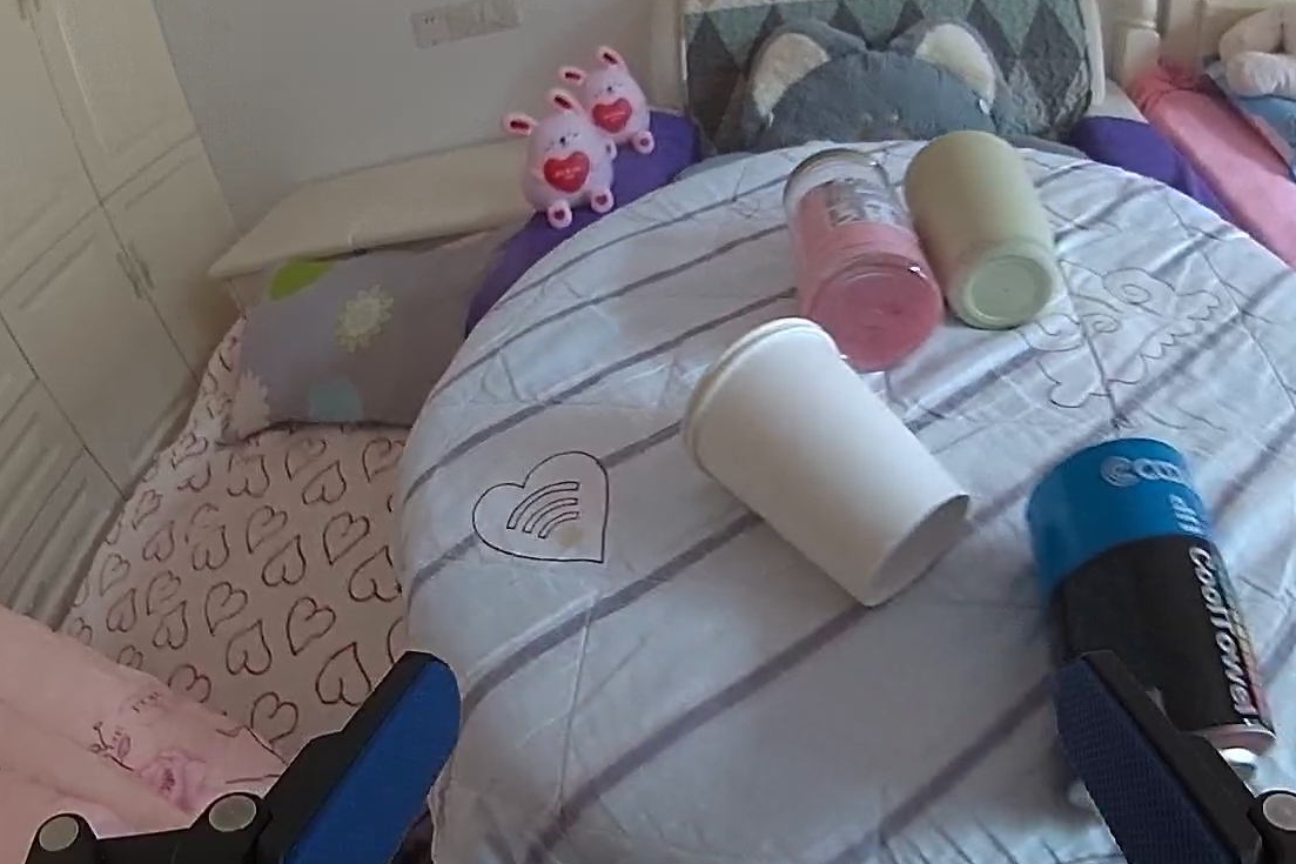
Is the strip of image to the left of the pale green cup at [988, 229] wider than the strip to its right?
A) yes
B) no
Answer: A) yes
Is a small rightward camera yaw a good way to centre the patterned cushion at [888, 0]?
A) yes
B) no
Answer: A) yes
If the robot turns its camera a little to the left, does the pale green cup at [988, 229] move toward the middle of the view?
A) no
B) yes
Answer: A) no
